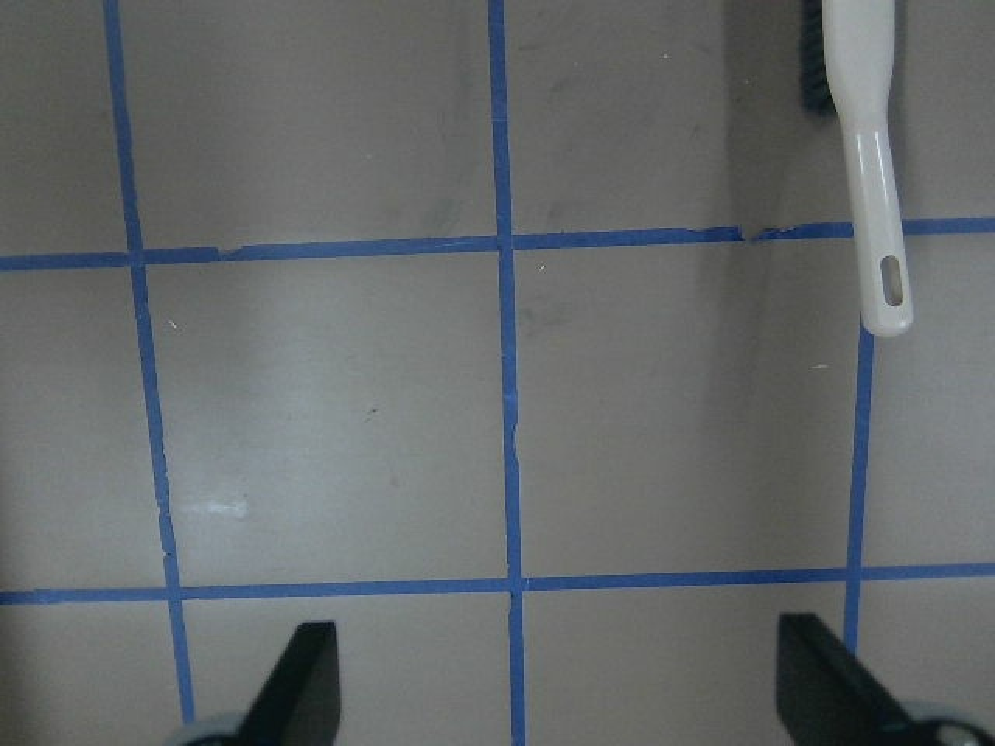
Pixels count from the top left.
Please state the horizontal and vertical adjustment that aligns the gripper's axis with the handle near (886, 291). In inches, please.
Right: 7.7 inches; up: 3.1 inches.
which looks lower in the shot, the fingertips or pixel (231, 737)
Pixel (231, 737).
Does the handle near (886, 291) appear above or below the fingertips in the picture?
Above.
